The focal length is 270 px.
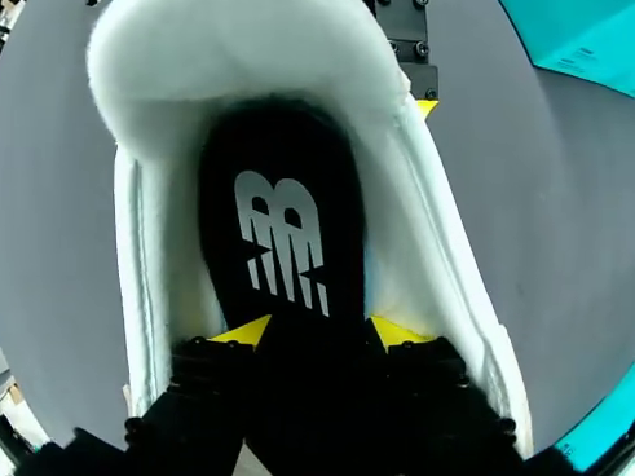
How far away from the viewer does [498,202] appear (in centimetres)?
13.6

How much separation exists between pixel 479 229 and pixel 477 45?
127 mm

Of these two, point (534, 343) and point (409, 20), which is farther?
point (534, 343)

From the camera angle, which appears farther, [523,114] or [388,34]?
[523,114]

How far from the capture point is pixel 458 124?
0.13 meters

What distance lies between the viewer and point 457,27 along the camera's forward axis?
0.412 ft

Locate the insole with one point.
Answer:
(278,234)

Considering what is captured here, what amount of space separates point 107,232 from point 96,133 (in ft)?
0.22

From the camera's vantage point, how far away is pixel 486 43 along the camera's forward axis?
127mm

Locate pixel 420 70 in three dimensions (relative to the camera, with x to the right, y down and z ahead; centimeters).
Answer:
(3.5, -5.5, 7.3)

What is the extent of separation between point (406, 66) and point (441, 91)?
0.08m

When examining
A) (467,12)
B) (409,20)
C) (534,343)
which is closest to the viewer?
(409,20)

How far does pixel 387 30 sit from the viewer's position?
0.07 m

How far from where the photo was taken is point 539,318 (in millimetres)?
144

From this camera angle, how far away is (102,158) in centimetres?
12.9

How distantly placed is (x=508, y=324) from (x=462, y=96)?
0.15m

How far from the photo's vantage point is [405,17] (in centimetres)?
6.7

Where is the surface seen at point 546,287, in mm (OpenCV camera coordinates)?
(164, 40, 142)
